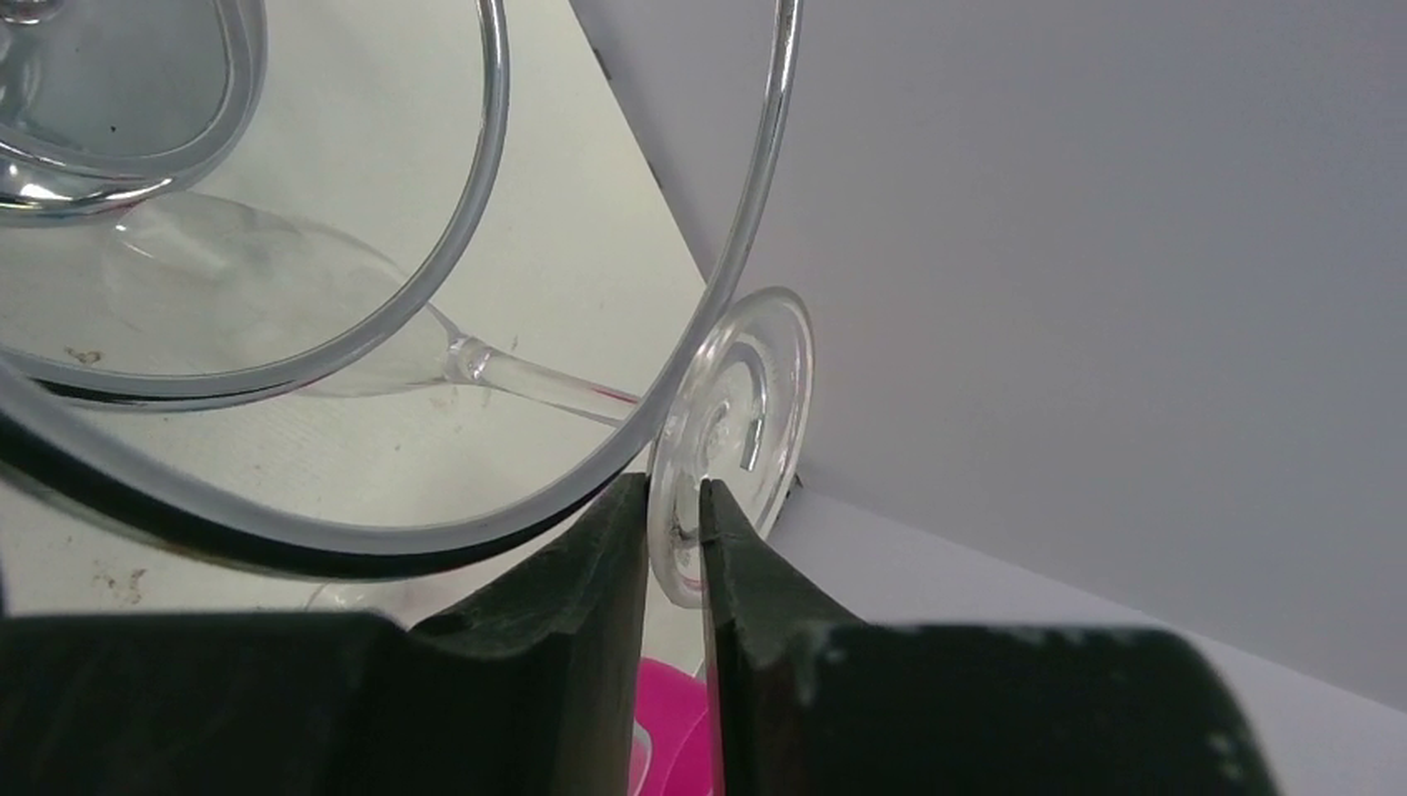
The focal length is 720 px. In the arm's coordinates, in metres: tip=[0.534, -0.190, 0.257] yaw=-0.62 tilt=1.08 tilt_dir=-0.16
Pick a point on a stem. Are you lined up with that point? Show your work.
Stem: pixel (481, 365)
Going straight down, the gripper lands at: (133, 294)
Gap right in the picture ≈ 0.148 m
Gap up in the picture ≈ -0.084 m
Picture right, in the arm's axes = (cos(yaw), sin(yaw)) = (cos(-0.62), sin(-0.62)) = (0.814, -0.581)
Picture up, in the arm's axes = (-sin(yaw), cos(yaw)) = (0.581, 0.814)
Move = gap right × picture right + gap up × picture up = 0.148 × (0.814, -0.581) + (-0.084) × (0.581, 0.814) = (0.072, -0.154) m
Target = tip + move = (0.534, -0.190) + (0.072, -0.154) = (0.606, -0.344) m
Distance to move = √(0.072² + (-0.154)²) = 0.170 m
Lined up (within 0.02 m)? 0.170 ≥ 0.02, so no
